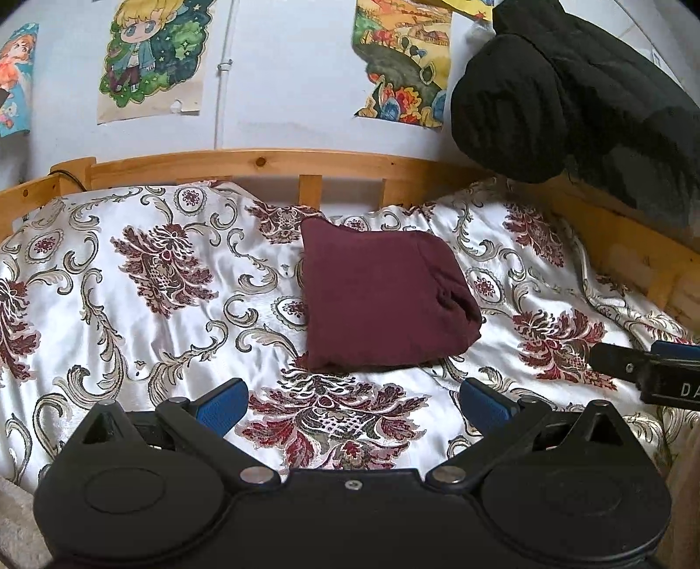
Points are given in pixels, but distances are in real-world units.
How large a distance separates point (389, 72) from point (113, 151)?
0.656 meters

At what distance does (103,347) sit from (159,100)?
22.21 inches

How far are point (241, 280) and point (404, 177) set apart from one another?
0.445m

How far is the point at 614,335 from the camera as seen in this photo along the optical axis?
0.360 m

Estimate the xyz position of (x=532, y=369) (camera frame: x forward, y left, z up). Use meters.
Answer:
(0.365, -0.223, -0.083)

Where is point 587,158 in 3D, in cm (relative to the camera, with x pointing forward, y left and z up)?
(48.0, -45.6, 28.4)

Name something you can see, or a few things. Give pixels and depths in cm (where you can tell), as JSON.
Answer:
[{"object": "black garment", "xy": [569, 101], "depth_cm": 39.5}, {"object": "dark red garment", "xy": [381, 298]}, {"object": "patterned bedspread", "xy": [145, 280], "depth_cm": 35.1}]

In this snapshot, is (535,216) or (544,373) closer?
(544,373)

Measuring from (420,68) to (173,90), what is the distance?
1.885 ft

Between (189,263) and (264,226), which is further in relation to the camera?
(264,226)

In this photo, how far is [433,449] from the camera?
259 millimetres

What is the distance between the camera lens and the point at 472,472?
60 millimetres

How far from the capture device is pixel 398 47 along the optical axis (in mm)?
600

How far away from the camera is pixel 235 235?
21.47 inches

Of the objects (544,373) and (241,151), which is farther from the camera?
(241,151)

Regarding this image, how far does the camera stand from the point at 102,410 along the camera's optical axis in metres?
0.073

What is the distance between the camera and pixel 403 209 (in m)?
0.692

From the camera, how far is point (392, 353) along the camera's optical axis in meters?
0.362
